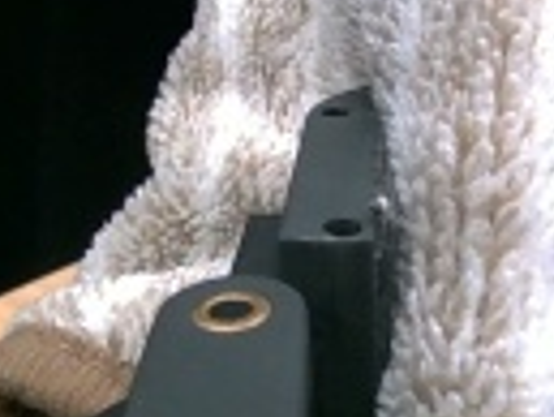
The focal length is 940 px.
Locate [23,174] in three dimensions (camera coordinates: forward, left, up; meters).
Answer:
(1.446, 0.369, 0.054)

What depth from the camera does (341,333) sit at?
8.2cm

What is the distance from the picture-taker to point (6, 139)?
1402mm

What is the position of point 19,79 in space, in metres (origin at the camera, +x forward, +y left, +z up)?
(1.385, 0.363, 0.187)

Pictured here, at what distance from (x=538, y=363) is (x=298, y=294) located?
0.02m

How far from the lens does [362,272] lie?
80 millimetres

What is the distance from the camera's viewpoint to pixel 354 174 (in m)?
0.09

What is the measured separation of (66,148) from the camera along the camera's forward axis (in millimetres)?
1499

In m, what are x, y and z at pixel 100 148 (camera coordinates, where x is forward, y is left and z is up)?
(1.550, 0.277, 0.100)

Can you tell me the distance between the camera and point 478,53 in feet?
0.28

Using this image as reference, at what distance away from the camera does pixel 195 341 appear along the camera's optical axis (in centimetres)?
7.2

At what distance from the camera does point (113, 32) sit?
1490 mm

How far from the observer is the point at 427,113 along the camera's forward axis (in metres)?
0.09
